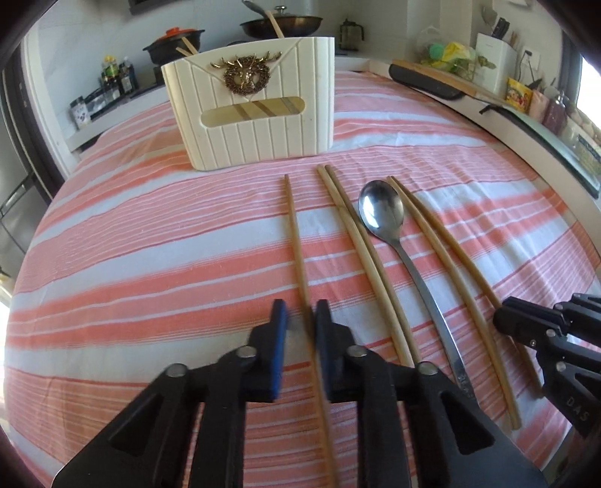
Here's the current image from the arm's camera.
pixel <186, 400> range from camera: 5.7 cm
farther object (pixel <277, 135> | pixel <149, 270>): Pixel <277, 135>
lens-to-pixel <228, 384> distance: 6.1 cm
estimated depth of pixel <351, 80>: 46.7 cm
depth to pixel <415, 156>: 22.6 cm
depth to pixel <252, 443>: 8.2 cm
